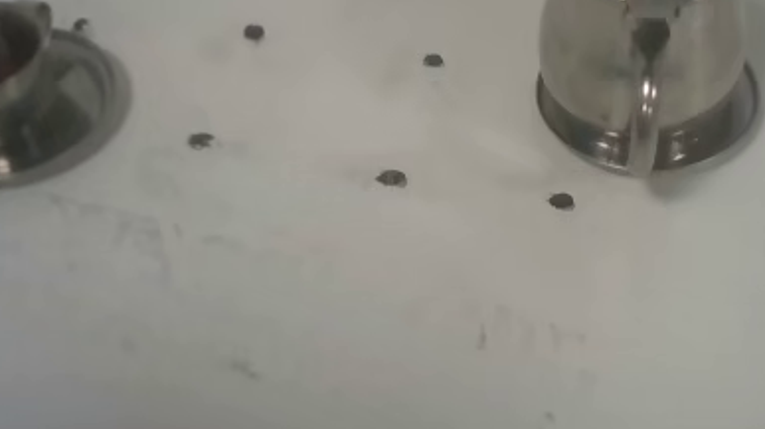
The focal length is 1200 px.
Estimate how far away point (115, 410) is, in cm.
42.2
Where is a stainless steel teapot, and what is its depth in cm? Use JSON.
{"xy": [645, 82], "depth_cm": 45.0}
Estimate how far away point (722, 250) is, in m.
0.458
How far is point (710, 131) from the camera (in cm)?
48.7
